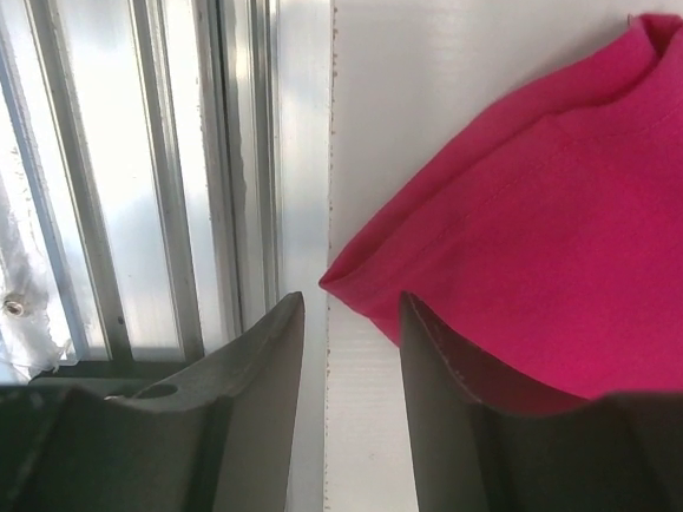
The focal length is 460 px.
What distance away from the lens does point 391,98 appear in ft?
0.485

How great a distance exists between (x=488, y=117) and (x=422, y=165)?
0.026 m

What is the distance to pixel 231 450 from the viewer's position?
6.5cm

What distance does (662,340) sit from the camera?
0.182 m

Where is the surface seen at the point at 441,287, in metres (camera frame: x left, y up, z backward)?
(-0.038, -0.012, -0.172)

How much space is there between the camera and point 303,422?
20.5cm

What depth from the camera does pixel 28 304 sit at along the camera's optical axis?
6.77 inches

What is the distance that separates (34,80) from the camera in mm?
143

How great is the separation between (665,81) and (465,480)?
137mm

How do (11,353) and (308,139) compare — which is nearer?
(308,139)

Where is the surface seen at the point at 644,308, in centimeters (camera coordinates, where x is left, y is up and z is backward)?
(-11.9, -2.1, -17.6)

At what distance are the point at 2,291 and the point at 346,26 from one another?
15.4 cm

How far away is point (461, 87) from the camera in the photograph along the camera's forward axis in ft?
0.480

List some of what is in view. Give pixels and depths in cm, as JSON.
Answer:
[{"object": "metal rail", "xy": [149, 152], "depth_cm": 15.2}]

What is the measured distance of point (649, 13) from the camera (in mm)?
136

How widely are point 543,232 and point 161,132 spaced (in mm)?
135
